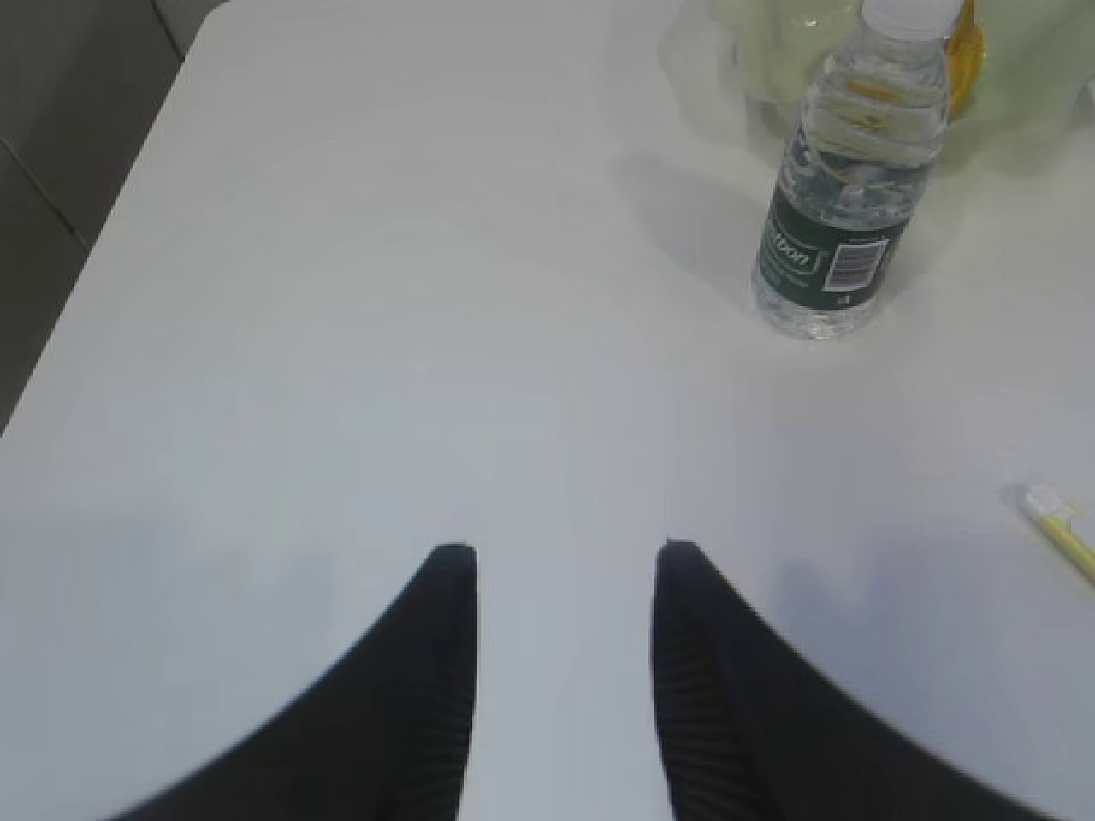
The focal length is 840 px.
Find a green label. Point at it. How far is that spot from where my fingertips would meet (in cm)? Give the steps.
Where the fingertips would meet: pixel (563, 606), depth ≈ 12.0 cm
Green label: pixel (825, 257), depth ≈ 36.0 cm
Forward = object depth - fingertip depth = 36.0 - 12.0 = 24.0 cm
Right of the fingertips ≈ 11.6 cm
Down from the fingertips ≈ -8.6 cm
Distance = sqrt(forward^2 + right^2 + down^2) = sqrt(24.0^2 + 11.6^2 + (-8.6)^2) = 28.0 cm
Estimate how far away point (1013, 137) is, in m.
0.455
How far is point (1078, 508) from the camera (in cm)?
35.8
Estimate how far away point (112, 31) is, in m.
1.174
